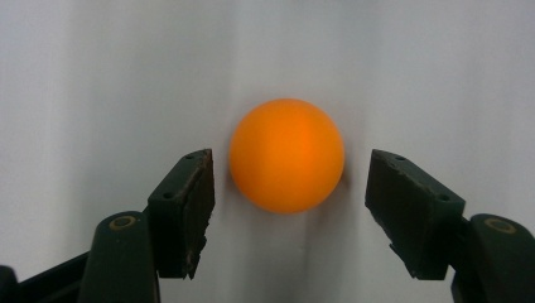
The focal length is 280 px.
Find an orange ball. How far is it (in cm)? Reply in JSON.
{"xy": [287, 143], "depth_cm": 8.5}
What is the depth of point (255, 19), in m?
0.124
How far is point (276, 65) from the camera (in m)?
0.123
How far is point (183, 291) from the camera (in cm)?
12.3
